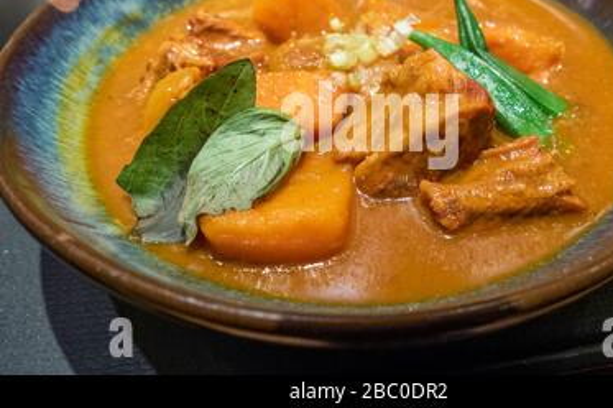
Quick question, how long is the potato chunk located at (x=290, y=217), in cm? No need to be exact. roughly 5 centimeters
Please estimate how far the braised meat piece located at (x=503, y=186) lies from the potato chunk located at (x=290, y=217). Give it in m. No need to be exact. roughly 0.07 meters
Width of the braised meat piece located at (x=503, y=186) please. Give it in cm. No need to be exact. roughly 2 centimeters
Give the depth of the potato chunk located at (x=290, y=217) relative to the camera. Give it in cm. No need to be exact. roughly 34 centimeters
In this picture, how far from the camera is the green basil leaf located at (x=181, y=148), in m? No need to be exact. roughly 0.35 meters
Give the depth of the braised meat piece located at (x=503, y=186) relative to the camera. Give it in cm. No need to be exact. roughly 35 centimeters
